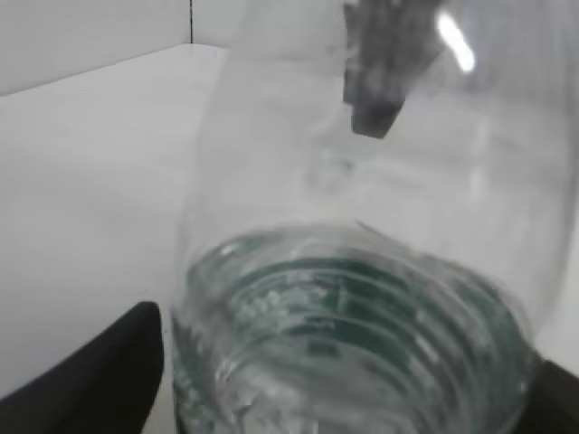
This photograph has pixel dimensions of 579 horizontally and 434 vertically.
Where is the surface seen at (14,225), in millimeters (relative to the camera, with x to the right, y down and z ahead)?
(-153, 13, 251)

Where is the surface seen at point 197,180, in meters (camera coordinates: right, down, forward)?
(-0.067, -0.016, 0.324)

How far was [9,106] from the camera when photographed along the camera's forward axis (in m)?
0.40

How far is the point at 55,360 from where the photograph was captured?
17.9cm

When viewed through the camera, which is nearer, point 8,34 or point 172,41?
point 8,34

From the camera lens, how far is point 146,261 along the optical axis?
23.5 centimetres

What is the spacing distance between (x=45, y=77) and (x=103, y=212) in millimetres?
258

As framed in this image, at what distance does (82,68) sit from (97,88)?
0.06m

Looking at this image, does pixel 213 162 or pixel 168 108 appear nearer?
pixel 213 162

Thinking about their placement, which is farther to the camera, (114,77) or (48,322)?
(114,77)

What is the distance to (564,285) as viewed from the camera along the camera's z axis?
249 mm

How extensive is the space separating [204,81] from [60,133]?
0.623 feet

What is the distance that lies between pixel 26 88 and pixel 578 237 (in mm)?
486

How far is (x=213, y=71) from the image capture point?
543 mm

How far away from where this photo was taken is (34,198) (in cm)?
27.6

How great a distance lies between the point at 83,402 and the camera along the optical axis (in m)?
0.07

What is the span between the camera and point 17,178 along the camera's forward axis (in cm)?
29.3

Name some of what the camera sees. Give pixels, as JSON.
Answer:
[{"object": "bottle", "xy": [362, 272]}]
